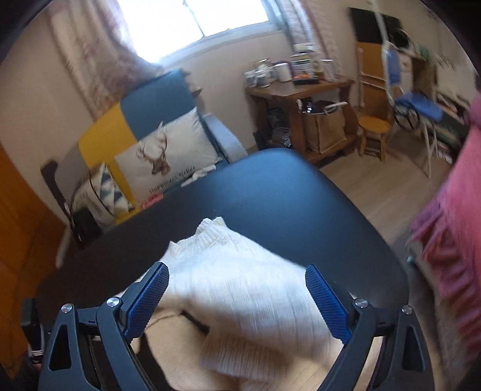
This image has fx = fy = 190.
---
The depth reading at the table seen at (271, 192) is 15.3 inches.
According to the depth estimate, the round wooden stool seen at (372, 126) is 33.3 inches from the camera.
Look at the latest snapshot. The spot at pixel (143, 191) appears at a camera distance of 35.1 inches.
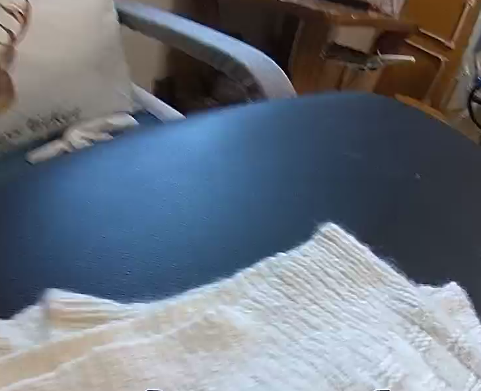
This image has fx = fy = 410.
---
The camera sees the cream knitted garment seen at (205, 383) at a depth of 5.7 inches.
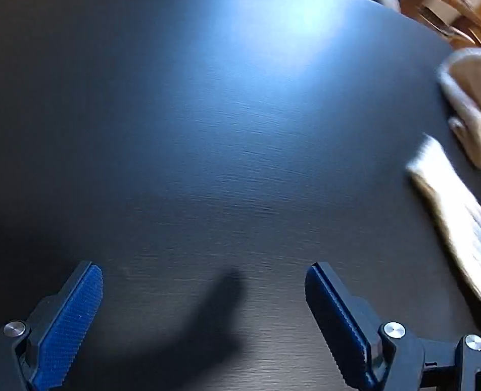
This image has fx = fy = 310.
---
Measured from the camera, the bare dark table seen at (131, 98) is 7.0 inches away.
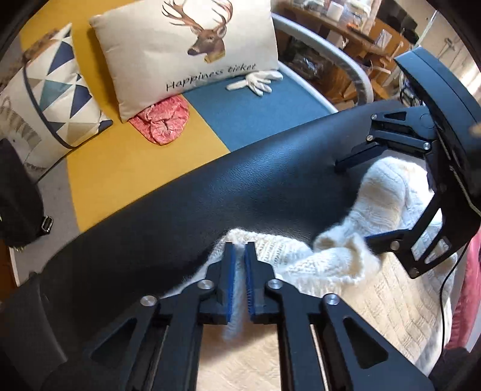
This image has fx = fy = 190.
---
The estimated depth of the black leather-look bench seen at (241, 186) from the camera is 6.1 inches.
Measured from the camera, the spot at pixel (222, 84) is 18.1 inches away.
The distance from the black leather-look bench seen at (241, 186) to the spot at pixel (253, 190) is 0.5 inches.
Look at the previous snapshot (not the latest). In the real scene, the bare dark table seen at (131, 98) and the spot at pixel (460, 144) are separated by 13.7 inches, point to point.
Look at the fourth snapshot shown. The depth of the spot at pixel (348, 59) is 13.2 inches.
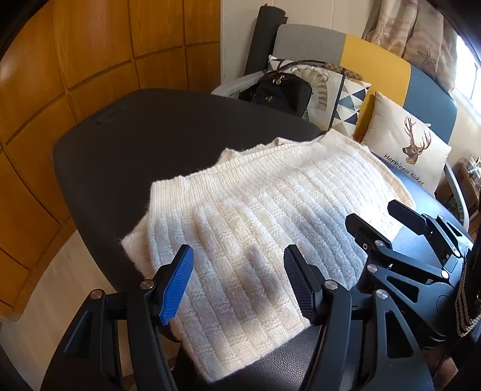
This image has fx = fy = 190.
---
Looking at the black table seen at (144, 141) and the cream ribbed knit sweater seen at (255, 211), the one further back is the black table.
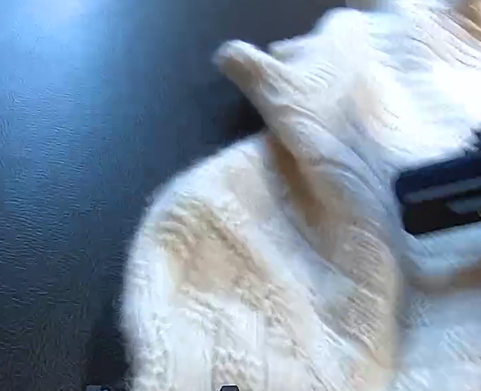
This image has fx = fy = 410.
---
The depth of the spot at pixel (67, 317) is 4.9 inches.
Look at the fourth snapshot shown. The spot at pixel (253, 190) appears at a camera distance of 6.1 inches.
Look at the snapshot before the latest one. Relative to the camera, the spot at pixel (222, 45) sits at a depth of 41.9 inches.
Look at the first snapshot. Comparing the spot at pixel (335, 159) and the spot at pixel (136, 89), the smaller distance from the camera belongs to the spot at pixel (136, 89).
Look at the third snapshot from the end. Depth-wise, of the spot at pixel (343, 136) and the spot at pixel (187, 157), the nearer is the spot at pixel (343, 136).
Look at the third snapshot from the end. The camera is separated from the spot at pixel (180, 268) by 5.0 inches.
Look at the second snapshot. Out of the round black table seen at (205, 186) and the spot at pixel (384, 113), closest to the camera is the round black table seen at (205, 186).
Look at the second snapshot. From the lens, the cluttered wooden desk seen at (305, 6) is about 34.5 inches away.
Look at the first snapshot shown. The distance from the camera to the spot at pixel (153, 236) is 17.3 inches.
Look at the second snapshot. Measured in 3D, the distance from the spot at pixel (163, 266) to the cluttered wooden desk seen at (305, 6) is 33.3 inches.
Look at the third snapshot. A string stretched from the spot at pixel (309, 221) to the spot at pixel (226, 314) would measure 2.9 inches.
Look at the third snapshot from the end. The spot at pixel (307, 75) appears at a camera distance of 32.0 inches.
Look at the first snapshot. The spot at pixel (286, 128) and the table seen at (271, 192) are 35.6 inches apart.
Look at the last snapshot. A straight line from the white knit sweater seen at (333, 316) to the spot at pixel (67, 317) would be 3.9 inches long.
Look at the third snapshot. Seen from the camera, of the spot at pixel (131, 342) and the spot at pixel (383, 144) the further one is the spot at pixel (383, 144).
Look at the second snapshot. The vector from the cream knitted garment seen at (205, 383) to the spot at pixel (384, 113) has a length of 15.4 inches.
